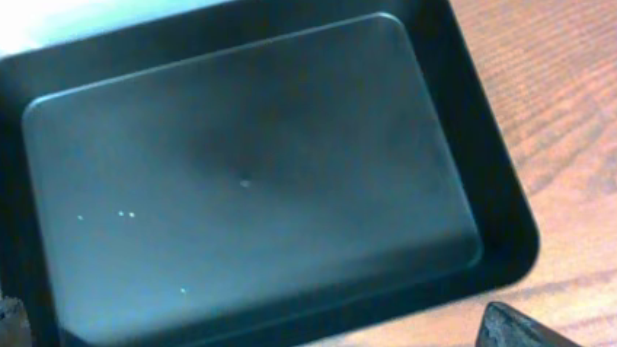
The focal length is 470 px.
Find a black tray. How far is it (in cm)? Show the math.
Position in the image: (256, 196)
Endpoints: (199, 11), (290, 345)
Apparent span = √((290 - 199)² + (345 - 11)²) = 346 px
Physical span ≈ 19.0 cm
Depth = focal length × physical span / apparent span = 470 × 19.0 / 346 = 25.8 cm
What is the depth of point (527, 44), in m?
0.31
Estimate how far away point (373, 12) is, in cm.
30.3
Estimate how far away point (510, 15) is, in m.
0.31
